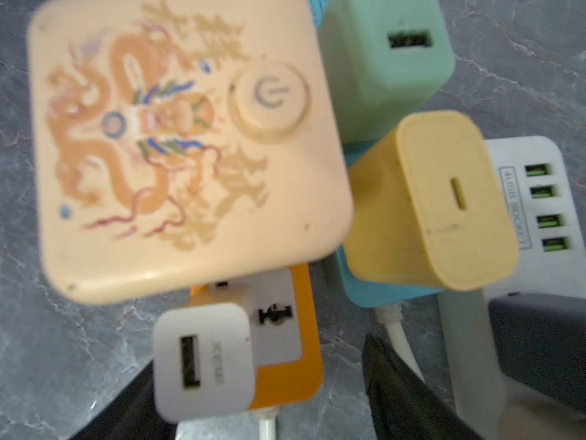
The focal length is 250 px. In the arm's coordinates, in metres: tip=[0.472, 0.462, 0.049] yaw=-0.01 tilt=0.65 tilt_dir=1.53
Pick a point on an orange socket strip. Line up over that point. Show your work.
Orange socket strip: pixel (301, 373)
Where the gripper would land: (274, 356)
Gap right in the image ≈ 0.009 m
Gap up in the image ≈ -0.003 m
Image right, in the arm's axes = (cos(yaw), sin(yaw)) = (cos(-0.01), sin(-0.01)) = (1.000, -0.010)
Image up, in the arm's axes = (-sin(yaw), cos(yaw)) = (0.010, 1.000)
Move = gap right × image right + gap up × image up = 0.009 × (1.000, -0.010) + (-0.003) × (0.010, 1.000) = (0.009, -0.003) m
Target = tip + move = (0.472, 0.462) + (0.009, -0.003) = (0.481, 0.459) m
Distance to move = √(0.009² + (-0.003)²) = 0.009 m
Lined up before the move (within 0.02 m)? 0.009 < 0.02, so yes
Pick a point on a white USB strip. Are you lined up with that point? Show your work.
White USB strip: pixel (537, 213)
Where the gripper would land: (274, 356)
Gap right in the image ≈ 0.112 m
Gap up in the image ≈ 0.054 m
Image right, in the arm's axes = (cos(yaw), sin(yaw)) = (cos(-0.01), sin(-0.01)) = (1.000, -0.010)
Image up, in the arm's axes = (-sin(yaw), cos(yaw)) = (0.010, 1.000)
Move = gap right × image right + gap up × image up = 0.112 × (1.000, -0.010) + 0.054 × (0.010, 1.000) = (0.113, 0.053) m
Target = tip + move = (0.472, 0.462) + (0.113, 0.053) = (0.585, 0.515) m
Distance to move = √(0.113² + 0.053²) = 0.125 m
Lined up (within 0.02 m)? 0.125 ≥ 0.02, so no
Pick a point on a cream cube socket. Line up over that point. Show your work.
Cream cube socket: pixel (184, 153)
Where the gripper would land: (274, 356)
Gap right in the image ≈ -0.020 m
Gap up in the image ≈ 0.052 m
Image right, in the arm's axes = (cos(yaw), sin(yaw)) = (cos(-0.01), sin(-0.01)) = (1.000, -0.010)
Image up, in the arm's axes = (-sin(yaw), cos(yaw)) = (0.010, 1.000)
Move = gap right × image right + gap up × image up = -0.020 × (1.000, -0.010) + 0.052 × (0.010, 1.000) = (-0.019, 0.052) m
Target = tip + move = (0.472, 0.462) + (-0.019, 0.052) = (0.453, 0.514) m
Distance to move = √((-0.019)² + 0.052²) = 0.055 m
Lined up before the move (within 0.02 m)? 0.055 ≥ 0.02, so no
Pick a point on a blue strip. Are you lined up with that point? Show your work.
Blue strip: pixel (363, 290)
Where the gripper would land: (274, 356)
Gap right in the image ≈ 0.036 m
Gap up in the image ≈ 0.023 m
Image right, in the arm's axes = (cos(yaw), sin(yaw)) = (cos(-0.01), sin(-0.01)) = (1.000, -0.010)
Image up, in the arm's axes = (-sin(yaw), cos(yaw)) = (0.010, 1.000)
Move = gap right × image right + gap up × image up = 0.036 × (1.000, -0.010) + 0.023 × (0.010, 1.000) = (0.036, 0.023) m
Target = tip + move = (0.472, 0.462) + (0.036, 0.023) = (0.508, 0.485) m
Distance to move = √(0.036² + 0.023²) = 0.043 m
Lined up (within 0.02 m)? 0.043 ≥ 0.02, so no
